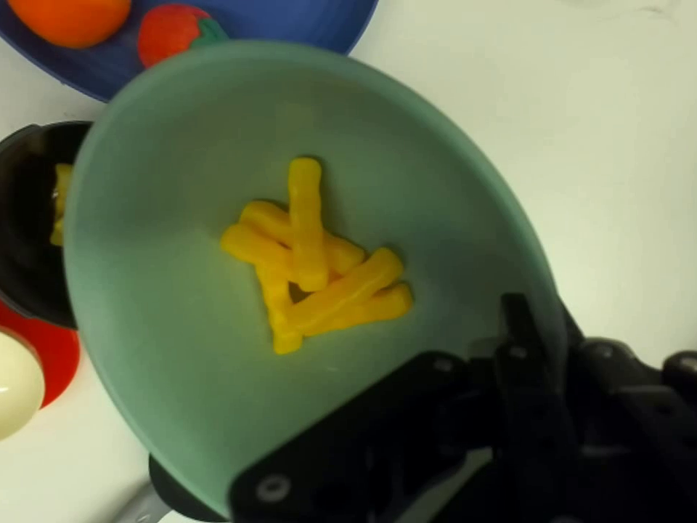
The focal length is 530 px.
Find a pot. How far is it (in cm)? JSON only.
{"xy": [10, 219], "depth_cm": 28.2}
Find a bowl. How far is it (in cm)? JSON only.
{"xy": [173, 290], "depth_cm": 20.5}
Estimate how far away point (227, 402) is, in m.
0.21
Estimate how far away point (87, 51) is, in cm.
31.8
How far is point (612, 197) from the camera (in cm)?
49.7
